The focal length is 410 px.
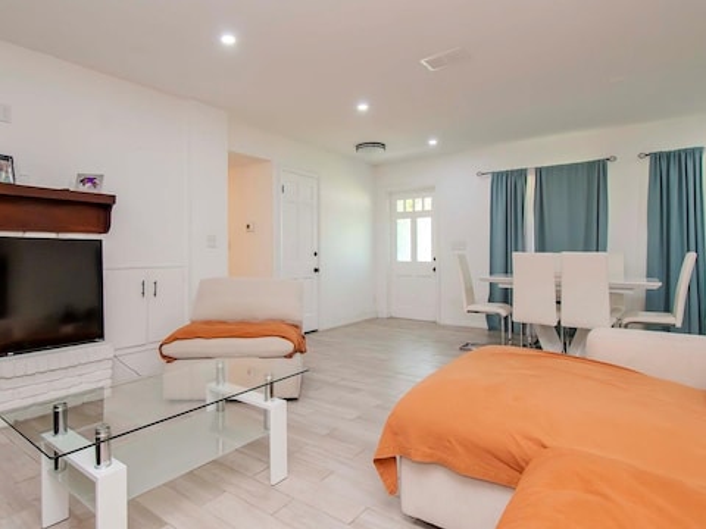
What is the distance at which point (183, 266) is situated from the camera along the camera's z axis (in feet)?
13.1

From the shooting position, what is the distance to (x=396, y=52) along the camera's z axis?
10.2 ft

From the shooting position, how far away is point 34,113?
292 cm

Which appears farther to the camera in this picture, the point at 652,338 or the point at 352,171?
the point at 352,171

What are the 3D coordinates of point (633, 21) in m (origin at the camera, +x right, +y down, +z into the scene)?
(1.83, -1.62, 2.83)

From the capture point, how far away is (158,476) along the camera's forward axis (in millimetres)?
1638

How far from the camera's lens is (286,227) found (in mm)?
5388

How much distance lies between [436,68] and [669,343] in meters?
2.51

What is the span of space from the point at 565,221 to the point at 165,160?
16.2ft

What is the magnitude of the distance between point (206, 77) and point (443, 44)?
1967 mm

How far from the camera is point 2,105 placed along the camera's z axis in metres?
2.74

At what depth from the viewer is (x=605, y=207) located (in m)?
5.40

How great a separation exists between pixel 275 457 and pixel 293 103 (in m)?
3.31

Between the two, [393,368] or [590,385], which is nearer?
[590,385]

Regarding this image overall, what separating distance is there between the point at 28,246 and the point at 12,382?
95 cm

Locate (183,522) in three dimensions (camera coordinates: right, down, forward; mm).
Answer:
(-716, 1074, 1714)

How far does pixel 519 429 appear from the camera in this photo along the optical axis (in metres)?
1.48

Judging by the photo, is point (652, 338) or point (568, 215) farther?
point (568, 215)

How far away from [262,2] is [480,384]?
2.43 meters

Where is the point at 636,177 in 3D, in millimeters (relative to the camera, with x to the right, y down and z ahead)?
(3413, -1081, 5312)

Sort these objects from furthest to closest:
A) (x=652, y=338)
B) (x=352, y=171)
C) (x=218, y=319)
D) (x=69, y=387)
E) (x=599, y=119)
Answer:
(x=352, y=171)
(x=599, y=119)
(x=218, y=319)
(x=69, y=387)
(x=652, y=338)

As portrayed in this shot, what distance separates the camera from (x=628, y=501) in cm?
106

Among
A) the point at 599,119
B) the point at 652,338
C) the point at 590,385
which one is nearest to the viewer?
the point at 590,385
